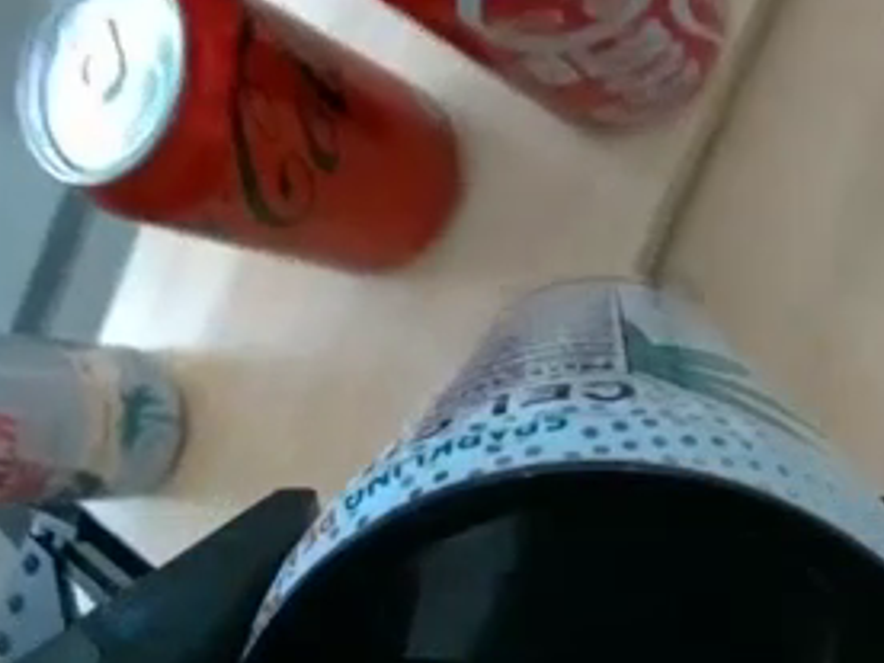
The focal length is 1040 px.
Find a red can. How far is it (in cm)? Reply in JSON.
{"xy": [222, 123], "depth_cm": 23.8}
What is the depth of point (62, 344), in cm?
34.9
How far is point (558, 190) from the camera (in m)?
0.320
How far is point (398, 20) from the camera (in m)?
0.355
